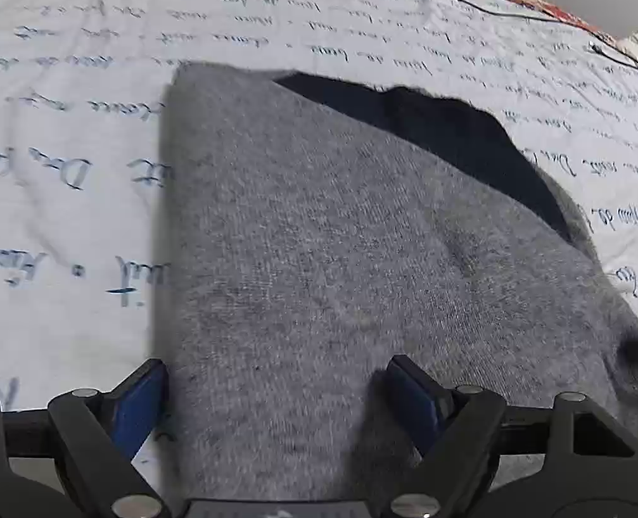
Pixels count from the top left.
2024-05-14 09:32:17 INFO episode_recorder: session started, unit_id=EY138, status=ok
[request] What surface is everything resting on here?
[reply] A white cloth printed with blue handwriting-style text.
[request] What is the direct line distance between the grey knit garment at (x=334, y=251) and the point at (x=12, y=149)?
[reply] 17.4 cm
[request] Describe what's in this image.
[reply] A folded grey knit garment with a dark patch near the top lies on a white sheet covered in blue script, with two black gripper fingers with blue pads at the bottom edge.
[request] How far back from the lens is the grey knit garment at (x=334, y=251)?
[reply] 16.8 cm
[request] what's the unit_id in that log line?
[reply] It's EY138
